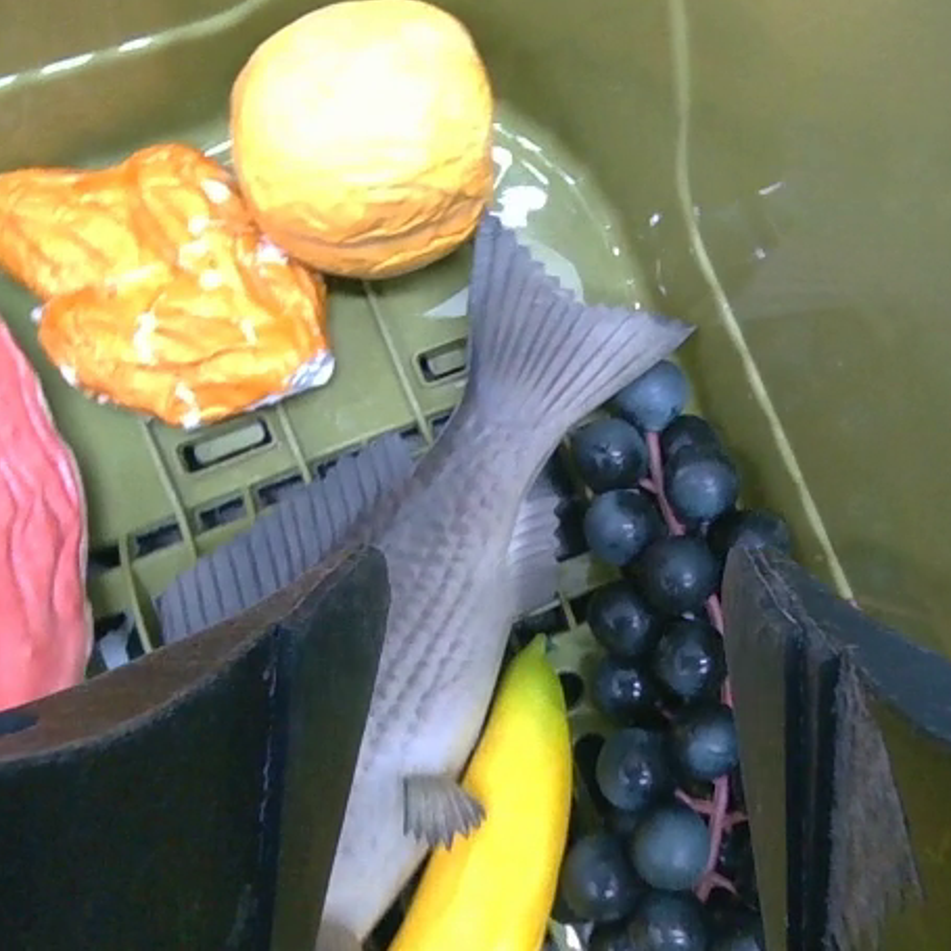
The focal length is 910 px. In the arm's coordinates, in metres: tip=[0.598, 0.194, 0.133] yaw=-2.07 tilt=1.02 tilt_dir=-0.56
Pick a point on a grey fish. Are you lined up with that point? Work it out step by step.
Grey fish: at (456, 523)
Spot straight below the gripper: (533, 570)
Gap right in the picture ≈ -0.017 m
Gap up in the picture ≈ 0.011 m
Picture right, in the arm's axes = (cos(yaw), sin(yaw)) = (cos(-2.07), sin(-2.07)) = (-0.479, -0.878)
Picture up, in the arm's axes = (-sin(yaw), cos(yaw)) = (0.878, -0.479)
Move = gap right × picture right + gap up × picture up = -0.017 × (-0.479, -0.878) + 0.011 × (0.878, -0.479) = (0.018, 0.010) m
New position = tip + move = (0.598, 0.194) + (0.018, 0.010) = (0.616, 0.204) m
Distance to move = √(0.018² + 0.010²) = 0.021 m
Lined up (within 0.02 m)? 0.021 ≥ 0.02, so no
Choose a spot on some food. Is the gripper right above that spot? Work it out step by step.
Food: at (180, 333)
Spot straight below the gripper: (533, 570)
Gap right in the picture ≈ -0.081 m
Gap up in the picture ≈ 0.054 m
Picture right, in the arm's axes = (cos(yaw), sin(yaw)) = (cos(-2.07), sin(-2.07)) = (-0.479, -0.878)
Picture up, in the arm's axes = (-sin(yaw), cos(yaw)) = (0.878, -0.479)
Move = gap right × picture right + gap up × picture up = -0.081 × (-0.479, -0.878) + 0.054 × (0.878, -0.479) = (0.086, 0.045) m
New position = tip + move = (0.598, 0.194) + (0.086, 0.045) = (0.684, 0.239) m
Distance to move = √(0.086² + 0.045²) = 0.097 m
Lined up (within 0.02 m)? 0.097 ≥ 0.02, so no
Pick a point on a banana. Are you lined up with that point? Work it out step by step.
Banana: at (481, 903)
Spot straight below the gripper: (533, 570)
Gap right in the picture ≈ -0.011 m
Gap up in the picture ≈ -0.070 m
Picture right, in the arm's axes = (cos(yaw), sin(yaw)) = (cos(-2.07), sin(-2.07)) = (-0.479, -0.878)
Picture up, in the arm's axes = (-sin(yaw), cos(yaw)) = (0.878, -0.479)
Move = gap right × picture right + gap up × picture up = -0.011 × (-0.479, -0.878) + (-0.070) × (0.878, -0.479) = (-0.056, 0.043) m
New position = tip + move = (0.598, 0.194) + (-0.056, 0.043) = (0.542, 0.237) m
Distance to move = √((-0.056)² + 0.043²) = 0.071 m
Lined up (within 0.02 m)? 0.071 ≥ 0.02, so no
